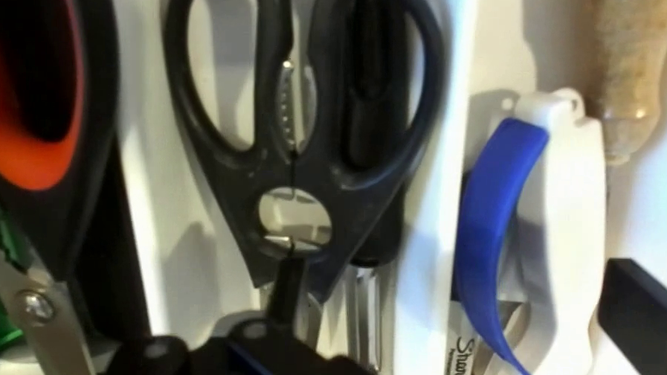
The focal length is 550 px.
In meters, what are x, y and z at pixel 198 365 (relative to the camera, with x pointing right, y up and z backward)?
(-0.027, -0.036, -0.110)

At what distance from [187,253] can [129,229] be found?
0.081 ft

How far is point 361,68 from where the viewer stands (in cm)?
16.7

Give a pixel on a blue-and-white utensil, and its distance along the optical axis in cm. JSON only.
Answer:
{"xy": [494, 230], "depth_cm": 18.1}

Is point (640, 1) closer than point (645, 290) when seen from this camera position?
No

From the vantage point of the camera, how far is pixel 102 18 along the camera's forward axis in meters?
0.125

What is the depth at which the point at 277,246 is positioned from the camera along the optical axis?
0.639 ft

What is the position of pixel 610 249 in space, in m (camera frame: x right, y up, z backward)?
(0.115, -0.026, -0.222)

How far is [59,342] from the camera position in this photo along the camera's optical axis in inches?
6.86

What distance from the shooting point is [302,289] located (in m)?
0.140

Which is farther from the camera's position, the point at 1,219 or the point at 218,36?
the point at 218,36

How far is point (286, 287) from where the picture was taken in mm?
134

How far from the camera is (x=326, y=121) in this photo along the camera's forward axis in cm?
16.8

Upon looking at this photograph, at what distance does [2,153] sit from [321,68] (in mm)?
87

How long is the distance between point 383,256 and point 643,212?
0.103 meters

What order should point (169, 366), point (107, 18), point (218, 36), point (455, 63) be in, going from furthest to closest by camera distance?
point (218, 36), point (455, 63), point (107, 18), point (169, 366)

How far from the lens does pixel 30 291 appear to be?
0.166m

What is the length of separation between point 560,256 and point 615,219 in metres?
0.042
